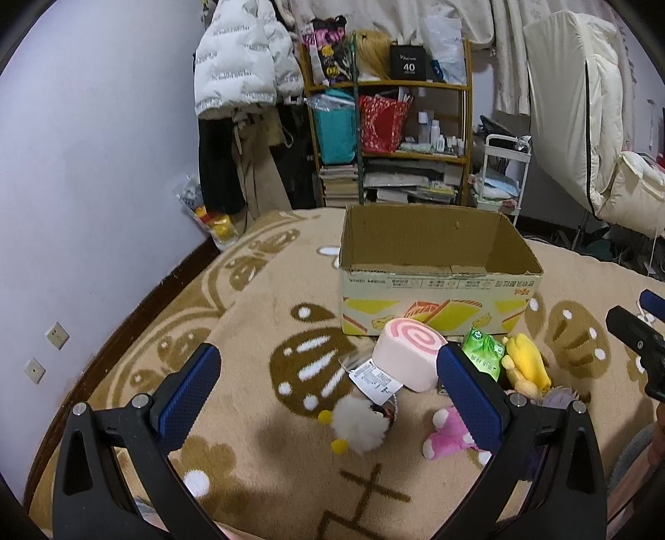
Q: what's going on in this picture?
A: a gripper is held over a brown patterned blanket with an open cardboard box and some small soft toys on it, with a cluttered shelf and hanging clothes behind.
Q: Camera-to-open cardboard box at (440, 286) range? Measure in centimeters.
A: 24.2 cm.
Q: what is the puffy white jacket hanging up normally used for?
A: keeping warm in cold weather
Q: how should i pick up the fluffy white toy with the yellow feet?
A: squeeze its body gently between the jaws and lift it slowly, since it's soft.
Q: What is the depth value of the spot at (252, 251)? Measure in centimeters.
A: Roughly 52.1 cm.
Q: Quick one: depth of the cluttered wooden shelf at (390, 124)? Measure in centimeters.
A: It's about 90.7 cm away.
